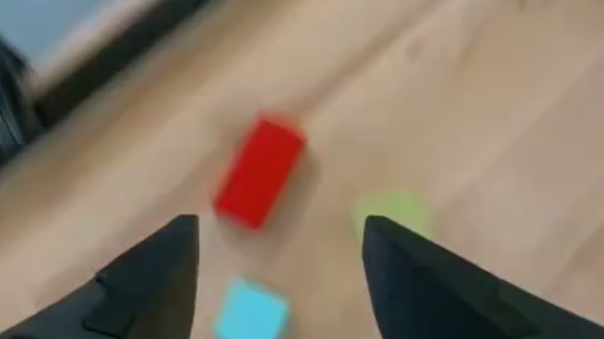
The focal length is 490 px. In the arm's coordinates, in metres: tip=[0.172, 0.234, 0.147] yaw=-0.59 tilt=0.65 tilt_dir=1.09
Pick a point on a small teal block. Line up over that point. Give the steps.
Small teal block: at (253, 318)
Going straight down, the gripper lands at: (292, 277)
Offset right in the image ≈ -0.020 m
Offset up in the image ≈ -0.021 m
Image right, in the arm's axes = (cos(yaw), sin(yaw)) = (cos(-0.59), sin(-0.59)) = (0.831, -0.556)
Image up, in the arm's axes = (-sin(yaw), cos(yaw)) = (0.556, 0.831)
Move = offset right × image right + offset up × image up = -0.020 × (0.831, -0.556) + (-0.021) × (0.556, 0.831) = (-0.028, -0.006) m
Goal = tip + move = (0.172, 0.234) + (-0.028, -0.006) = (0.144, 0.228) m
Length of the move = √((-0.028)² + (-0.006)²) = 0.029 m
Already lined up (within 0.02 m)? 0.029 ≥ 0.02, so no
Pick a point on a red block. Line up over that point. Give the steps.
Red block: at (260, 174)
Going straight down, the gripper lands at: (292, 277)
Offset right in the image ≈ -0.015 m
Offset up in the image ≈ 0.053 m
Image right, in the arm's axes = (cos(yaw), sin(yaw)) = (cos(-0.59), sin(-0.59)) = (0.831, -0.556)
Image up, in the arm's axes = (-sin(yaw), cos(yaw)) = (0.556, 0.831)
Move = offset right × image right + offset up × image up = -0.015 × (0.831, -0.556) + 0.053 × (0.556, 0.831) = (0.017, 0.052) m
Goal = tip + move = (0.172, 0.234) + (0.017, 0.052) = (0.189, 0.286) m
Length of the move = √(0.017² + 0.052²) = 0.055 m
Already lined up (within 0.02 m)? 0.055 ≥ 0.02, so no
